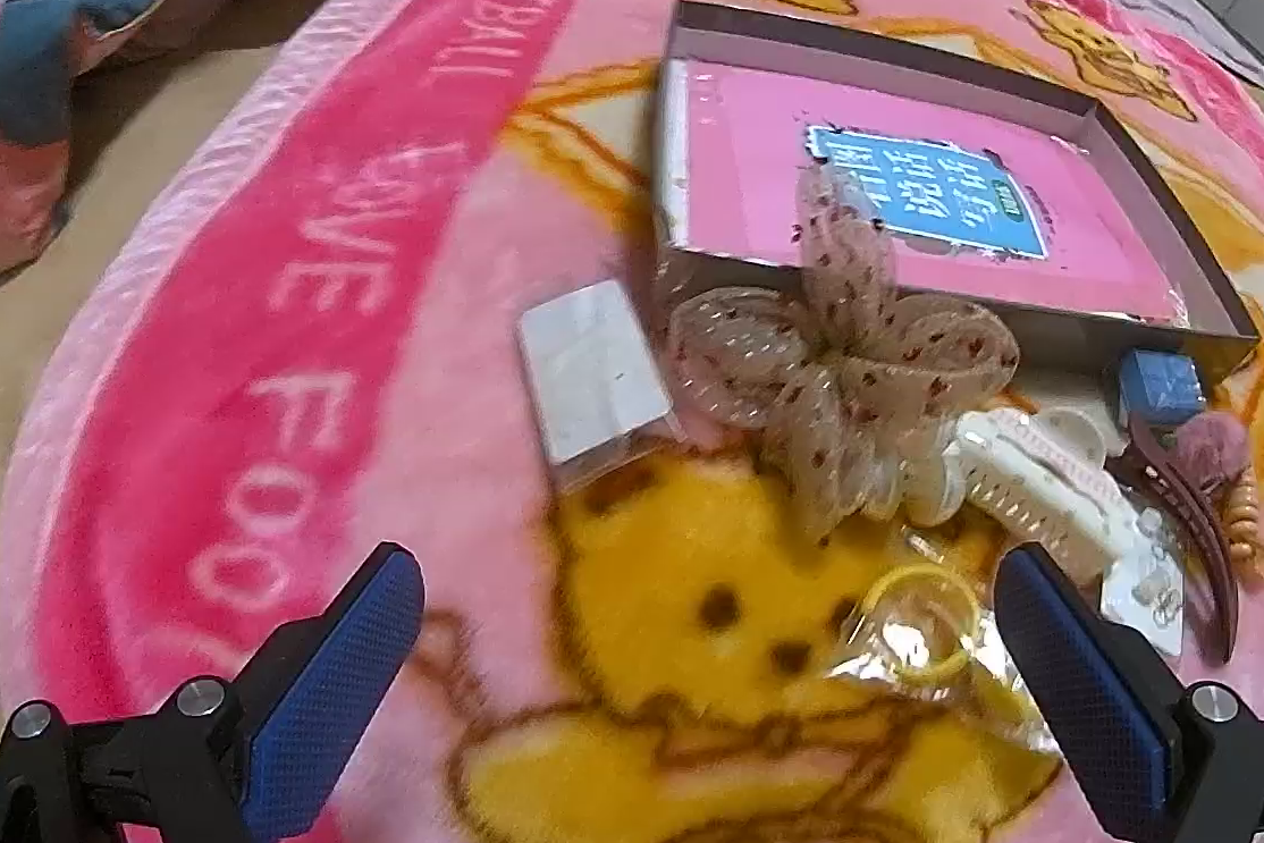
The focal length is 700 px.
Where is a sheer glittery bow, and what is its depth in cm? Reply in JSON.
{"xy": [852, 379], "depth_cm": 20.6}
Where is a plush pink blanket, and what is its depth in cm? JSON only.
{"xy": [292, 379], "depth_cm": 21.8}
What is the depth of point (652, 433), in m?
0.209
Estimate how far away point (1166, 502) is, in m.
0.223
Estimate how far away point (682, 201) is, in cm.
30.6
